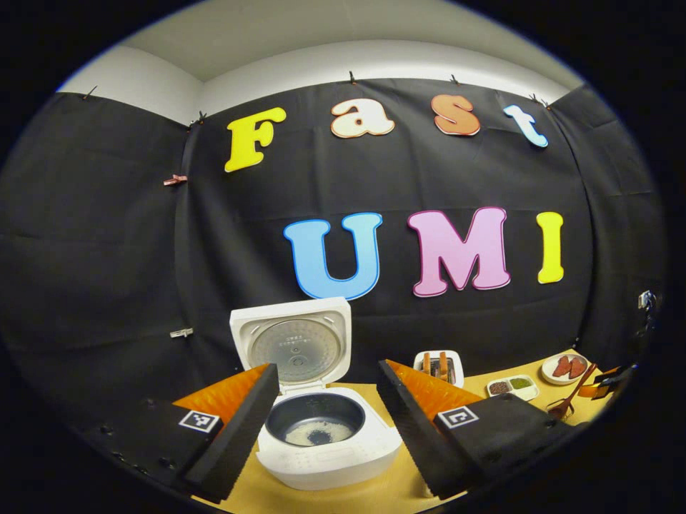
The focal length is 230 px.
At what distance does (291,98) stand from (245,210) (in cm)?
60.4

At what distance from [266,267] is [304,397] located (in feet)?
1.71

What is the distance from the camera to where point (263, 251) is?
78.7 cm

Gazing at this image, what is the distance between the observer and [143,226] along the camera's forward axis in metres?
0.63

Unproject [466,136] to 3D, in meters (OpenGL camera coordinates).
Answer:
(0.463, 0.494, -0.638)

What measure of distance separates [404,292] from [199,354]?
0.89 meters

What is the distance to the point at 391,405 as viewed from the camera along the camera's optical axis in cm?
10.4

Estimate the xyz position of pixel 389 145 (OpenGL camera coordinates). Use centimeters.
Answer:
(17.2, 43.9, -70.5)

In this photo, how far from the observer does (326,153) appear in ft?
2.44

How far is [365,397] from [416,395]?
655 mm

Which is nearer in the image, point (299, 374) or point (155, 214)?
point (299, 374)

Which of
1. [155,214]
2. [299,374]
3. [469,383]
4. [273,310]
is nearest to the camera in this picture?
[273,310]

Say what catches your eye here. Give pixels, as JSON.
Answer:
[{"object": "cooker", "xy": [325, 435]}]

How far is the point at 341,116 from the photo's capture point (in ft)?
2.39

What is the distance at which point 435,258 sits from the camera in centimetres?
69.0

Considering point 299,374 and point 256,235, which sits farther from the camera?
point 256,235

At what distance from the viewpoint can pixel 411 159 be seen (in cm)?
69.3

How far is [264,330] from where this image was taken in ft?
1.28
